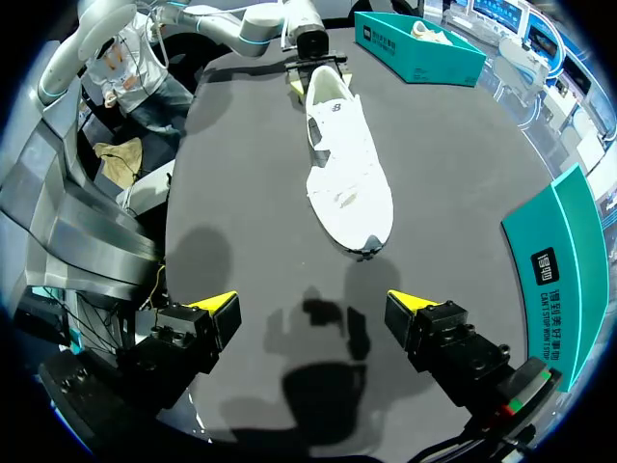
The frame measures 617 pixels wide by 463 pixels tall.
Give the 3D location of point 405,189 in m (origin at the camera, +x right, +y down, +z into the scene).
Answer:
(0.147, -0.052, 0.298)

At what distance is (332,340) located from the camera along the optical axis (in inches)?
9.21

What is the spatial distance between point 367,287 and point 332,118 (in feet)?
0.758

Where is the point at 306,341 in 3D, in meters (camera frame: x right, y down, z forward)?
(-0.009, 0.158, 0.237)

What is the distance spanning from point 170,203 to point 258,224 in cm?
22.6

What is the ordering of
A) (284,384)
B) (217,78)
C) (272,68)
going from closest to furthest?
(284,384), (272,68), (217,78)

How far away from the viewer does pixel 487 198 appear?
27.1 centimetres

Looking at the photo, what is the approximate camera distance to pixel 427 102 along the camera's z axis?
14.60 inches

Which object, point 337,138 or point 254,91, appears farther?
point 254,91

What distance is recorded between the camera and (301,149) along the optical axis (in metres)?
0.352

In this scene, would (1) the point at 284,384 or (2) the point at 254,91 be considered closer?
(1) the point at 284,384

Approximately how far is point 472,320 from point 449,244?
0.128 meters

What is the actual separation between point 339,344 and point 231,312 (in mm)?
193

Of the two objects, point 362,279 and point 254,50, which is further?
point 254,50

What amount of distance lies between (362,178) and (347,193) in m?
0.025

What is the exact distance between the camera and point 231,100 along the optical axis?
45.6 cm

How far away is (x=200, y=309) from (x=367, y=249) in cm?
18.6

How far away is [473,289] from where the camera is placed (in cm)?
22.4

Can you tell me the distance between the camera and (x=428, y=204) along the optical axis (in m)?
0.284

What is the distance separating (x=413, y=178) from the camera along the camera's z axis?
30.3 cm

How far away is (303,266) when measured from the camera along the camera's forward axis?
10.89 inches

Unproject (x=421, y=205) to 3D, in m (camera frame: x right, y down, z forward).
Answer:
(0.169, -0.025, 0.285)

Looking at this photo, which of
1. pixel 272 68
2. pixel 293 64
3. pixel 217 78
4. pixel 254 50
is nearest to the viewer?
pixel 293 64
